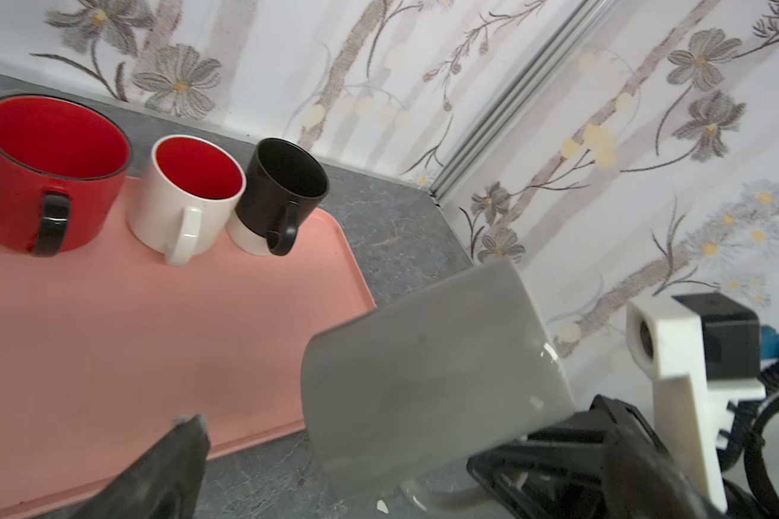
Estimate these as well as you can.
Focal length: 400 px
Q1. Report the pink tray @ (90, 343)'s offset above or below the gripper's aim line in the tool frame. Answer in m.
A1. Down by 0.125 metres.

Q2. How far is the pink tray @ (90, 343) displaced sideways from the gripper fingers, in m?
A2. Left by 0.230 metres.

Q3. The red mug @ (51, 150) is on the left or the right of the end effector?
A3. Left.

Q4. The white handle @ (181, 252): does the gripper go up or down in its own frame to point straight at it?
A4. Down.

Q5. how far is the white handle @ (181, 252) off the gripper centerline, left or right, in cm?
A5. Left by 18.6 centimetres.

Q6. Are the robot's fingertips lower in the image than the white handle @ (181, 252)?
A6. Yes.

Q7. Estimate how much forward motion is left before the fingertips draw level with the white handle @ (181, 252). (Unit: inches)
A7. 9.2 inches.

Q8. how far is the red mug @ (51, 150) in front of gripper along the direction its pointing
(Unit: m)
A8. 0.259 metres.

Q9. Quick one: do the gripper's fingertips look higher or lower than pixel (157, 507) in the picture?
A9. Higher.

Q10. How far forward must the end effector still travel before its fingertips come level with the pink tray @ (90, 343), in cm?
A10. 16.6 centimetres.

